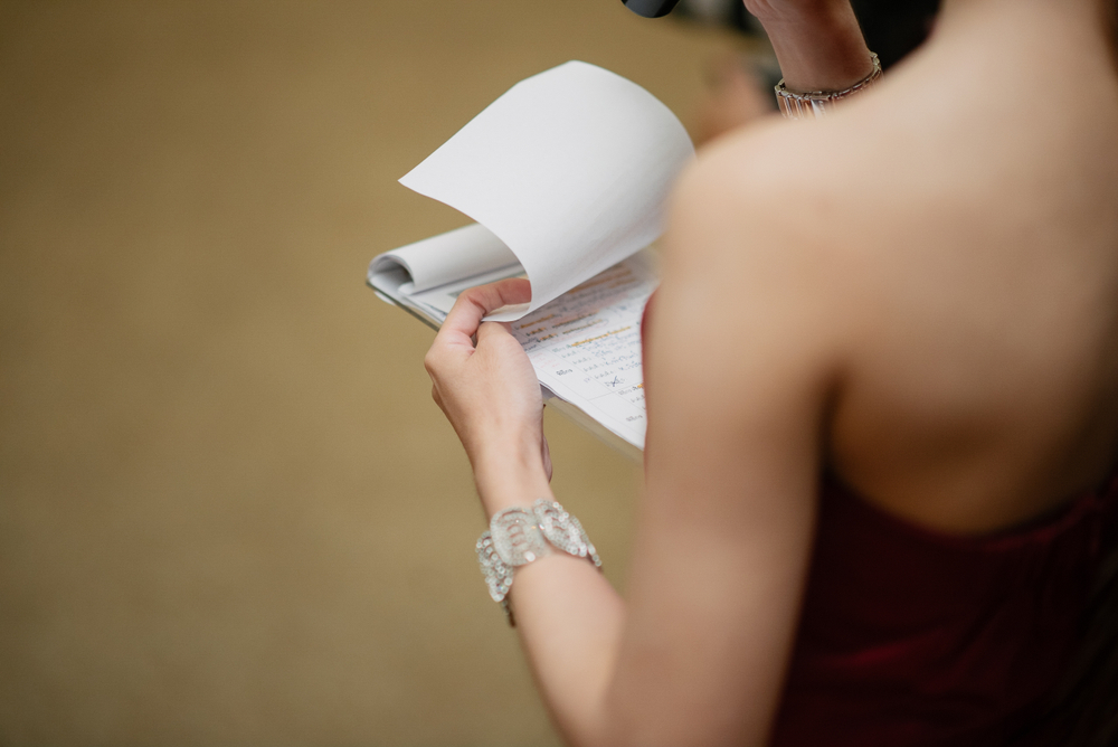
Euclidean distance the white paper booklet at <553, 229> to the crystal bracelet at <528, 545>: 28.4 cm
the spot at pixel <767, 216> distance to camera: 70.7 cm
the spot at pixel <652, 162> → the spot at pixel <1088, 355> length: 44.4 cm
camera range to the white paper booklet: 104.3 cm
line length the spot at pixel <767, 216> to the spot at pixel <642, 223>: 41.5 cm
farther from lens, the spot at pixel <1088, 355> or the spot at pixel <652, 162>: the spot at pixel <652, 162>
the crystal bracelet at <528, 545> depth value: 86.7 cm
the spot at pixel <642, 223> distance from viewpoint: 111.7 cm
